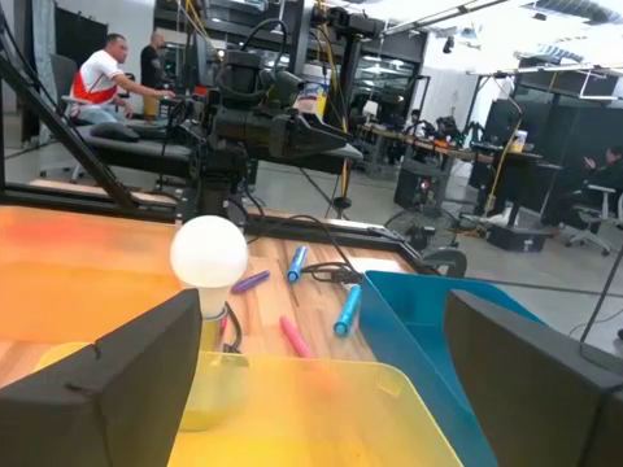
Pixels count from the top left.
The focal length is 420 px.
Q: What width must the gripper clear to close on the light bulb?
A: 2.2 in
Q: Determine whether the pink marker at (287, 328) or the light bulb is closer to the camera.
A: the light bulb
